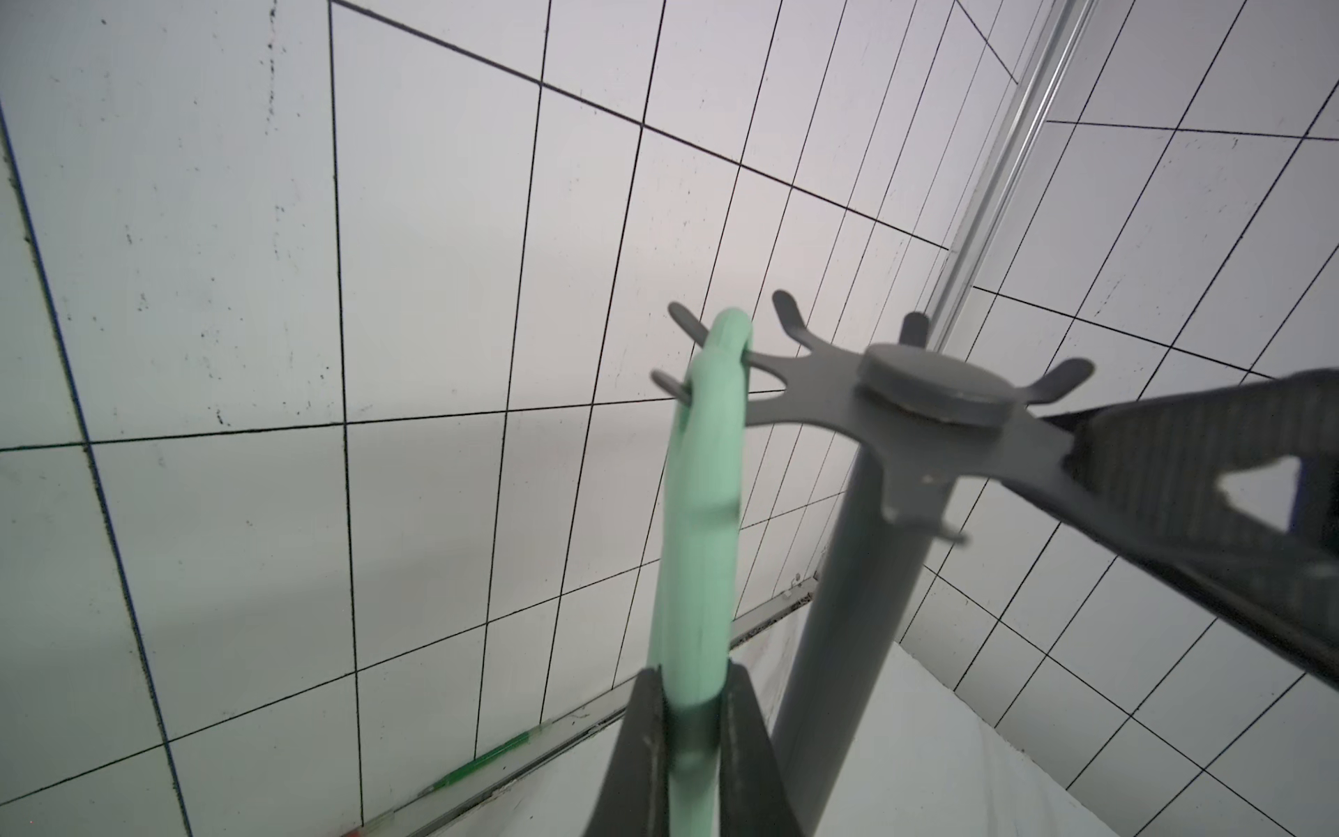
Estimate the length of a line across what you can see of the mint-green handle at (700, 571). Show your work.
Actual size ≈ 1.3 cm
Edges: (659, 568), (734, 575)
Size in the image = sqrt((734 - 659)^2 + (575 - 568)^2) = 75 px
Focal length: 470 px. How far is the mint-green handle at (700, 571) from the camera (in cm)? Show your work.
Depth = focal length * actual size / size in the image = 470 * 1.3 / 75 = 8.1 cm
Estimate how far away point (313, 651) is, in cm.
27.8
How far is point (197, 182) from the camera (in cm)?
17.0
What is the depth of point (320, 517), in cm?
24.8
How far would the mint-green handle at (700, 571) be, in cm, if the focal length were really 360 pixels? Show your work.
Depth = focal length * actual size / size in the image = 360 * 1.3 / 75 = 6.2 cm
